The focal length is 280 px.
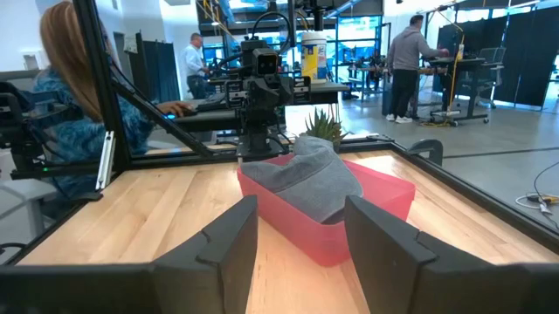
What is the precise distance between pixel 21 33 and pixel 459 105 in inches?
214.98

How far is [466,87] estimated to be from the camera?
4057mm

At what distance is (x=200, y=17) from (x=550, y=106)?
18.596 feet

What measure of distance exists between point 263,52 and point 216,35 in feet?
13.562

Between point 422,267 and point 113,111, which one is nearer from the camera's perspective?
point 422,267

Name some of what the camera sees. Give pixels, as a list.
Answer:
- red bin (383, 196)

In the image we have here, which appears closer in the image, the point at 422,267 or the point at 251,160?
the point at 422,267

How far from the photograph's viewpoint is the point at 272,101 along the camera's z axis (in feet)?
1.764

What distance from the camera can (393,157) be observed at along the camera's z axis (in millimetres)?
733

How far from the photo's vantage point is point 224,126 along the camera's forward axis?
3.485 feet

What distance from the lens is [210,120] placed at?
3.432 ft

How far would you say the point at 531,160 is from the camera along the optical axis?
2681mm

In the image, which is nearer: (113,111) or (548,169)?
(113,111)

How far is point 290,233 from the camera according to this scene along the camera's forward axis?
1.341 feet

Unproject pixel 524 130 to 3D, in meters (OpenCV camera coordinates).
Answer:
(3.177, -0.363, 3.614)

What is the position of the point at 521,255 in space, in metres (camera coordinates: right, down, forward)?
(0.315, 0.125, 0.362)

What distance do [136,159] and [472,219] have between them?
0.772m

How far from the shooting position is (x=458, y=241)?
39.6 cm
